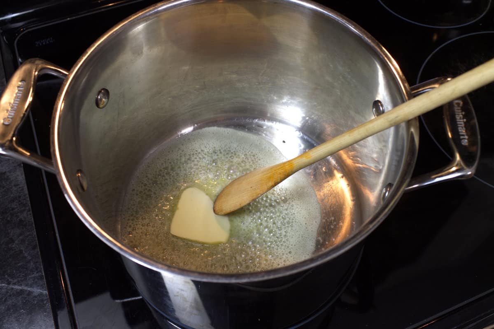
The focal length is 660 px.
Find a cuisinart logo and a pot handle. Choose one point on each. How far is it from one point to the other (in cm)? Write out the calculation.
Cuisinart logo: pixel (460, 122), depth ≈ 45.7 cm
Pot handle: pixel (456, 136), depth ≈ 45.1 cm
Difference in the image plane ≈ 1.1 cm
Depth difference = 45.7 - 45.1 = 0.6 cm
Total distance = √(difference in the image plane² + depth difference²) = √(1.1² + 0.6²) = 1.3 cm
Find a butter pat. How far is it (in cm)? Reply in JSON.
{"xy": [199, 219], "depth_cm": 55.3}
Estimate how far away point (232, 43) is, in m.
0.57
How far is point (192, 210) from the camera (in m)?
0.56
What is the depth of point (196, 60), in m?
0.58
